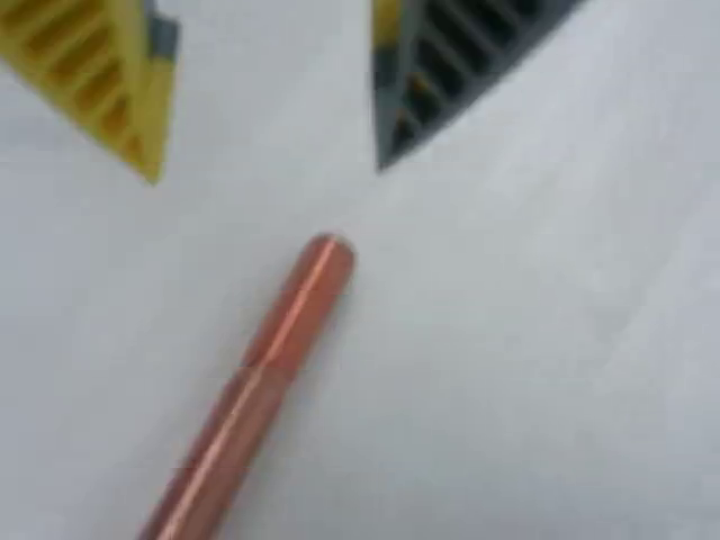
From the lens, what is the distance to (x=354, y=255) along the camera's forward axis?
18.6 cm

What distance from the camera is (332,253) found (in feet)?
0.590

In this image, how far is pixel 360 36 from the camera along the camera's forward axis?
0.175 metres

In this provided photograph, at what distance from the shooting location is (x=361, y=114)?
181 mm

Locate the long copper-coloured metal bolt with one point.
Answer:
(254, 388)
